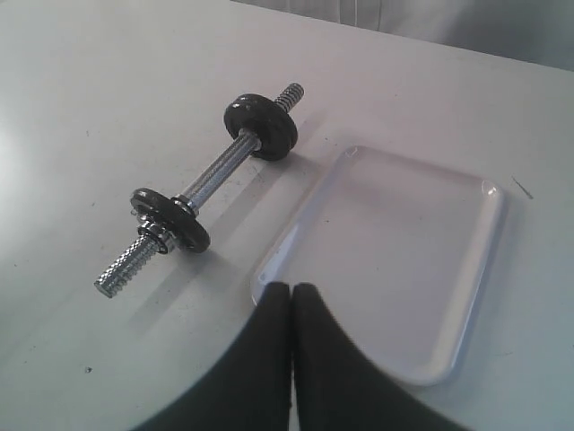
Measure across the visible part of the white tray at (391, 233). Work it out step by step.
Actual size ≈ 19.4 cm
Edge pixels: (284, 229), (476, 290)
Apparent size = √((476 - 284)² + (290 - 229)²) = 201 px
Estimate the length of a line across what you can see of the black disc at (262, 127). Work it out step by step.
Actual size ≈ 8.4 cm
Edge pixels: (234, 101), (288, 151)
Apparent size = √((288 - 234)² + (151 - 101)²) = 74 px
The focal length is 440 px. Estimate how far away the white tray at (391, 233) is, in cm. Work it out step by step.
Depth = focal length · actual size / apparent size = 440 · 19.4 / 201 = 42.5 cm
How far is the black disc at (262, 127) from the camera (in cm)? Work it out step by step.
Depth = focal length · actual size / apparent size = 440 · 8.4 / 74 = 49.9 cm
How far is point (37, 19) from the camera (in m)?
0.910
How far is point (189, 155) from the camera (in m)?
0.572
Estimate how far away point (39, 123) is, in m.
0.651
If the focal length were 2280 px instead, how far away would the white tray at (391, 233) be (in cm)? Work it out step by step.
Depth = focal length · actual size / apparent size = 2280 · 19.4 / 201 = 220.1 cm
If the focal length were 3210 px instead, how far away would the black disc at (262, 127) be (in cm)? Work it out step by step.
Depth = focal length · actual size / apparent size = 3210 · 8.4 / 74 = 364.4 cm
